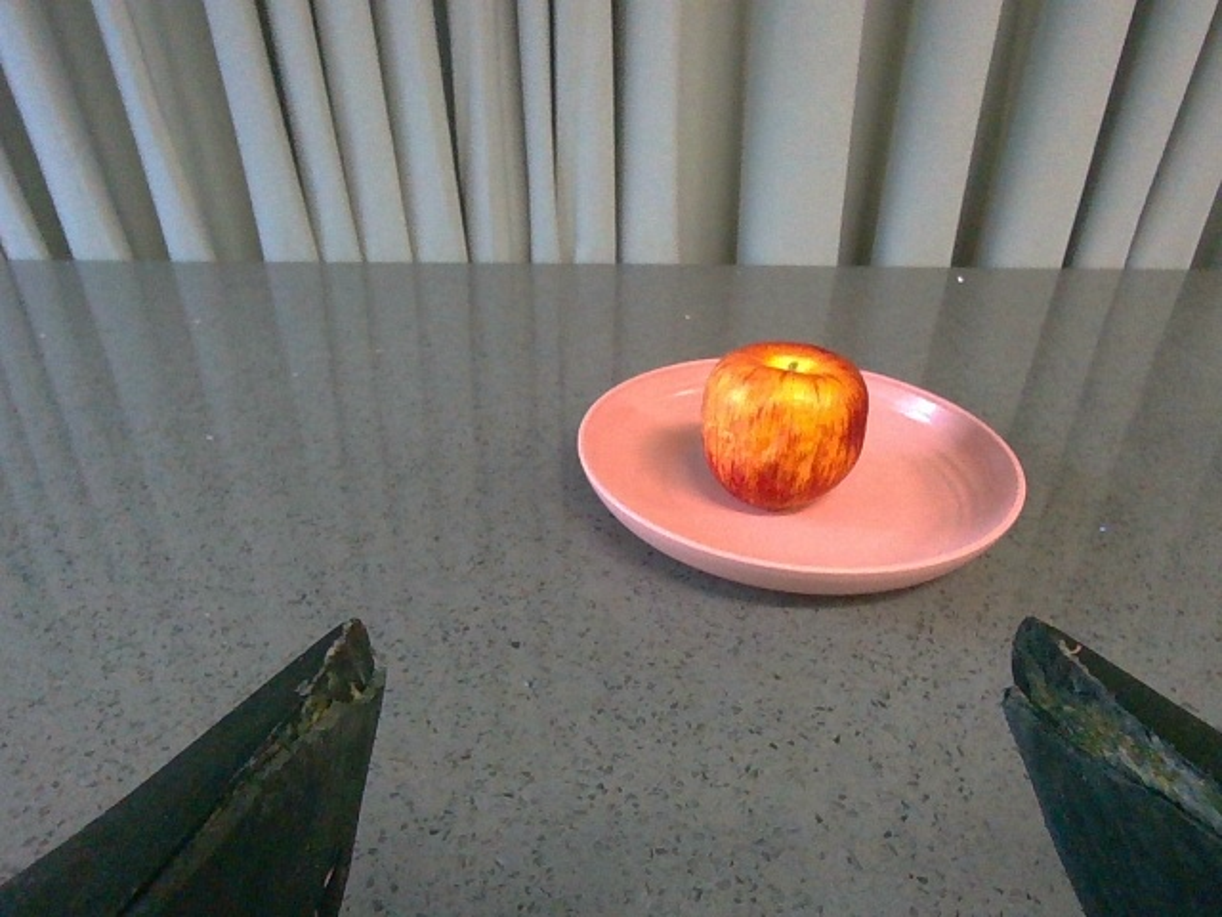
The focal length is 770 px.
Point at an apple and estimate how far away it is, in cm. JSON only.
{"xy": [783, 426], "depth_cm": 29.5}
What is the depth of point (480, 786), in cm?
21.3
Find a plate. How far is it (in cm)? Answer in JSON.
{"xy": [917, 518], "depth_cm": 32.6}
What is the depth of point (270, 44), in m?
0.622
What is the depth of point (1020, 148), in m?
0.670
